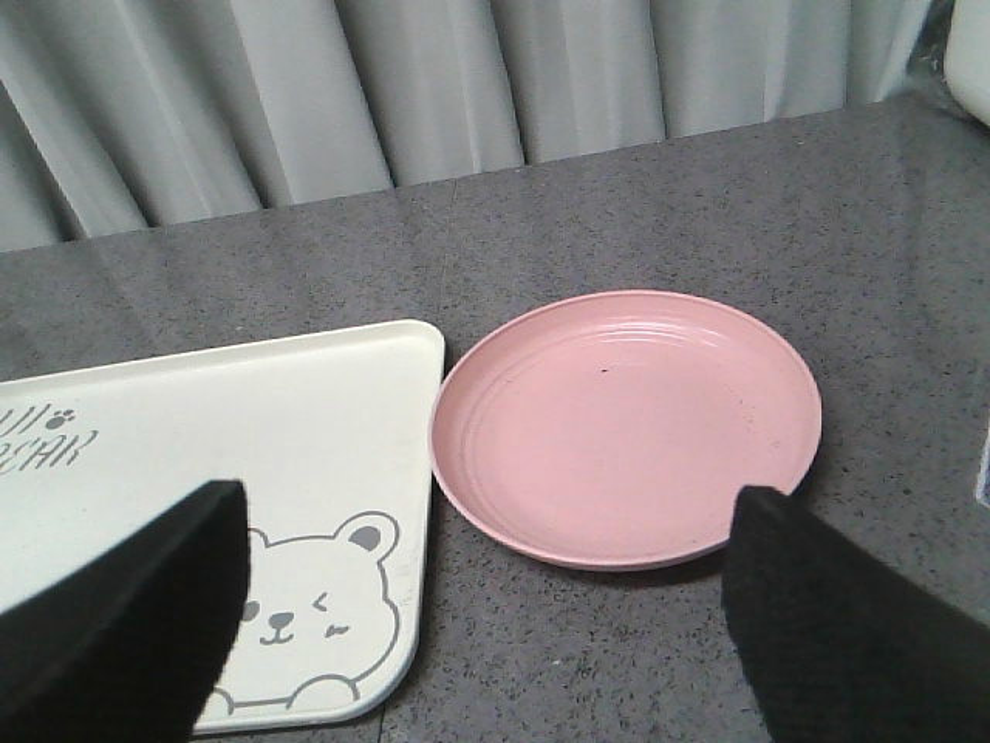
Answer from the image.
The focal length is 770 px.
Swiping the bear drawing away from the gripper: right or left, from the camera's view? Format: JSON
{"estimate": "left"}
Which side of the frame should the arm head for if it wants to avoid the bear drawing: right or left? Format: JSON
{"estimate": "right"}
